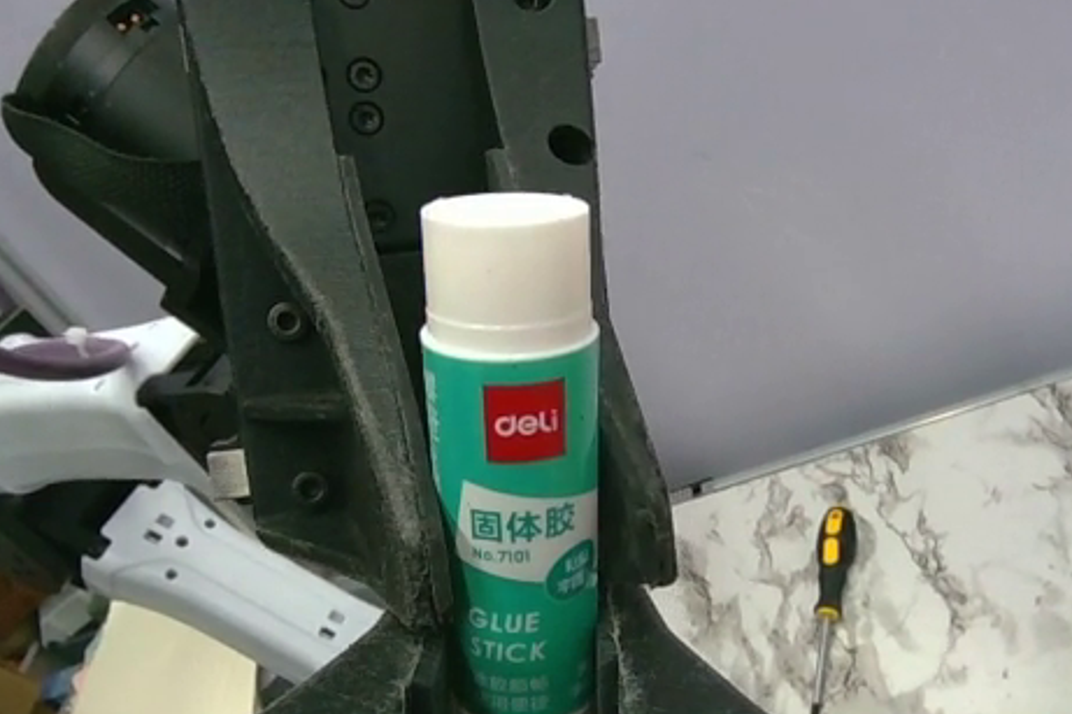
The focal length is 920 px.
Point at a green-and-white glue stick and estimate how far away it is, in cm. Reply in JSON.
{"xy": [508, 259], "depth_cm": 8.9}
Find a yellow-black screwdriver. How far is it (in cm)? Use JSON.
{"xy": [838, 529], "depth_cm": 62.4}
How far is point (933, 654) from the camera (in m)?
0.555
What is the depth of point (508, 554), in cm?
10.3
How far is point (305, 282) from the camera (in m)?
0.126
